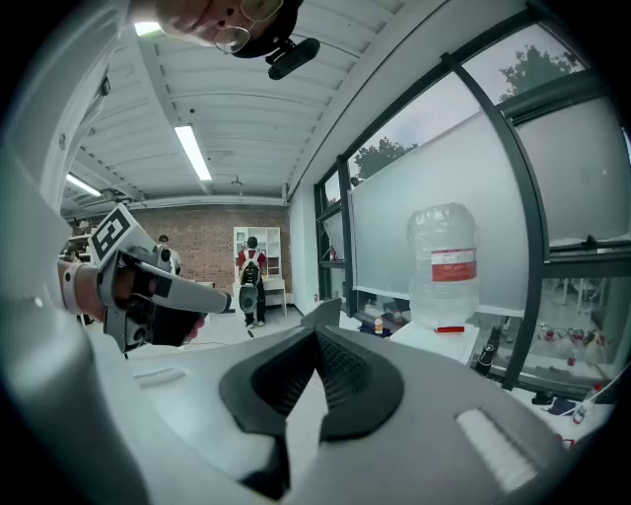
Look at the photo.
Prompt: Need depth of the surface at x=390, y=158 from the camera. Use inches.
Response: roughly 47.8 in

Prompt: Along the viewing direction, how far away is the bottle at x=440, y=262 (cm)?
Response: roughly 38.4 cm

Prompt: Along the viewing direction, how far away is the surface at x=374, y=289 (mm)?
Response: roughly 1529 mm

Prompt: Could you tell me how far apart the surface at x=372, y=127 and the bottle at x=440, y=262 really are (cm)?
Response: roughly 170.1 cm

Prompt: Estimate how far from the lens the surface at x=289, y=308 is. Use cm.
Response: roughly 335.2 cm

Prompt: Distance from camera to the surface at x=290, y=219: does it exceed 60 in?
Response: yes

